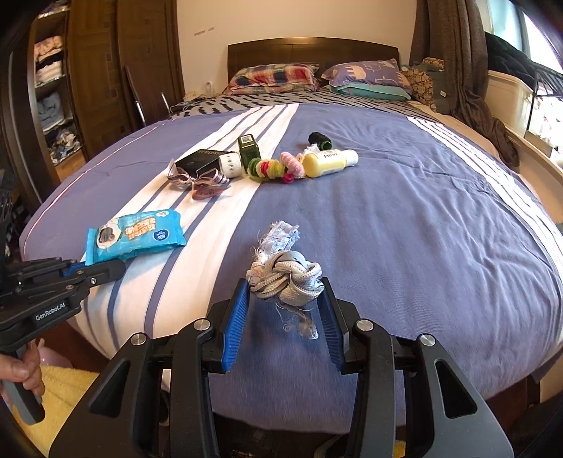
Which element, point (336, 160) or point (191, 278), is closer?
point (191, 278)

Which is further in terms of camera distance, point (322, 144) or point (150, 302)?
point (322, 144)

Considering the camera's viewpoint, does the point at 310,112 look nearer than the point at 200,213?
No

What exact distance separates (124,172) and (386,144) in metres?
0.572

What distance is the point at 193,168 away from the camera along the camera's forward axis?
280 mm

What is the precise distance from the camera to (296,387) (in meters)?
0.113

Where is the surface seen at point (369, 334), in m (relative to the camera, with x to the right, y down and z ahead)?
(0.032, 0.036, 0.067)

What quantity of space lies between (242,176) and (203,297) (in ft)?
0.611

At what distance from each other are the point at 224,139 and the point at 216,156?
0.601 ft

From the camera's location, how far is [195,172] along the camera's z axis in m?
0.272

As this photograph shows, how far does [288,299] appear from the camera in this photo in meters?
0.107

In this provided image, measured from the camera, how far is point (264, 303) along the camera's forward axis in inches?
5.59

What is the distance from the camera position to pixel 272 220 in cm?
20.1

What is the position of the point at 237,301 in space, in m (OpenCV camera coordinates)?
(-0.019, 0.031, 0.092)

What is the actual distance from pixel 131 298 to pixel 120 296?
1.5 cm

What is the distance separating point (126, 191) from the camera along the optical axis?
11.76 inches

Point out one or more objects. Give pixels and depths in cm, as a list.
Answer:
- knotted gray rag [287,274]: 10.9 cm

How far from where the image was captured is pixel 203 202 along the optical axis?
242 millimetres
